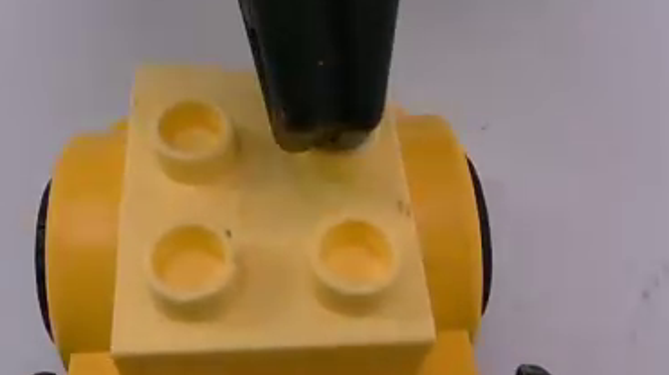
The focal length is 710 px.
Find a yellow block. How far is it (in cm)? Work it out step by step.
Pixel: (273, 289)
Endpoints: (119, 240), (417, 240)
Size in the image = 417 - 119 = 298 px
True size: about 3.2 cm
Distance from the camera = focal length * true size / size in the image = 710 * 3.2 / 298 = 7.6 cm
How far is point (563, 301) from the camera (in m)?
0.117
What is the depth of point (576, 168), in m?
0.134
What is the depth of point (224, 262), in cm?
7.4
